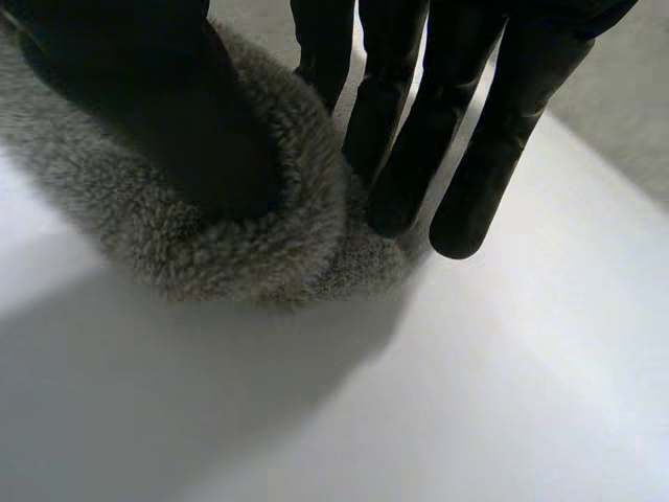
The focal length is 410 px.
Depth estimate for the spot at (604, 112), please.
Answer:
Approximately 58.1 cm.
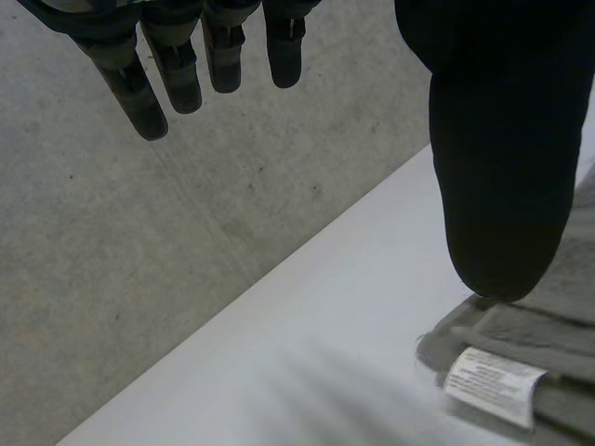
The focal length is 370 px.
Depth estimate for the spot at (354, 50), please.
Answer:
Approximately 78.9 cm.
